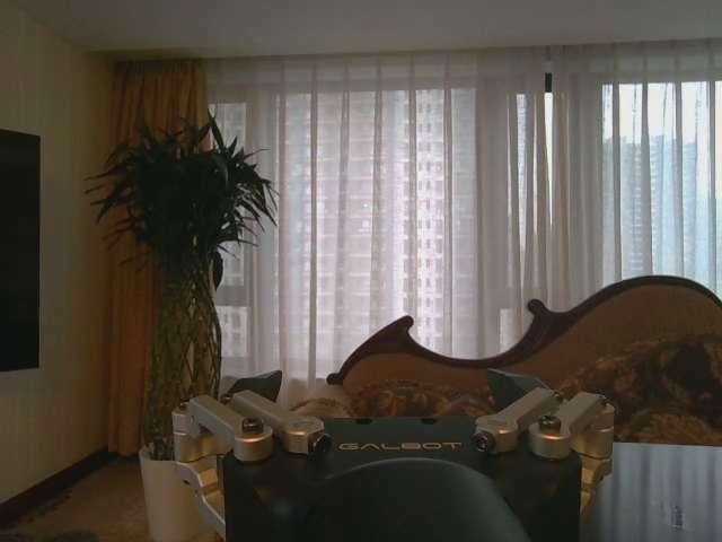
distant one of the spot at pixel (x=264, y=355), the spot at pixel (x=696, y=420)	The spot at pixel (x=264, y=355)
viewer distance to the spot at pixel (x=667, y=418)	1.45 meters
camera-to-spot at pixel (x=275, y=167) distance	2.61 meters
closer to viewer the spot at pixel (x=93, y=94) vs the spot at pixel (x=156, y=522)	The spot at pixel (x=156, y=522)
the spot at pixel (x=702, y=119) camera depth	2.43 meters
